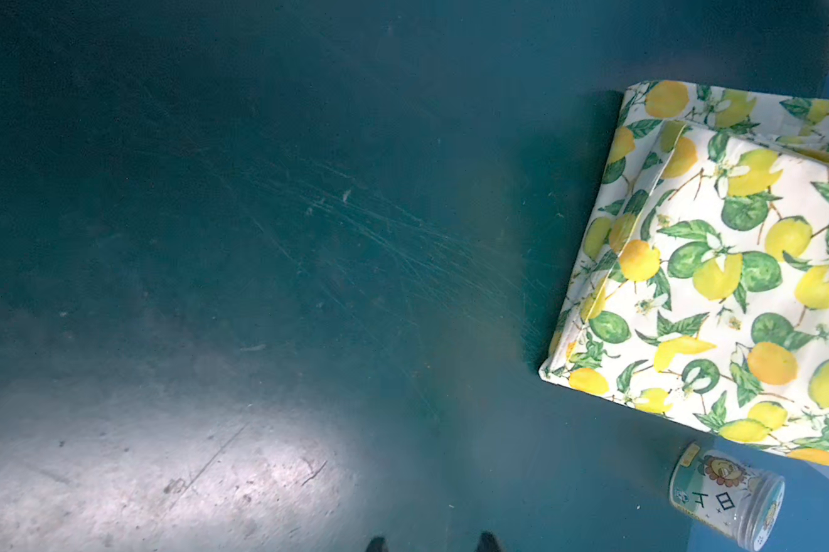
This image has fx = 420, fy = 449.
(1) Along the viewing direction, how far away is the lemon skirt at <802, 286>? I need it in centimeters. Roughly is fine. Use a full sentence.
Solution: The camera's distance to the lemon skirt at <802, 286> comes out to 21 cm.
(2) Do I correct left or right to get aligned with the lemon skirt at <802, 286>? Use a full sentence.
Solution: To bring the tool in line with the lemon skirt at <802, 286>, nudge it right.
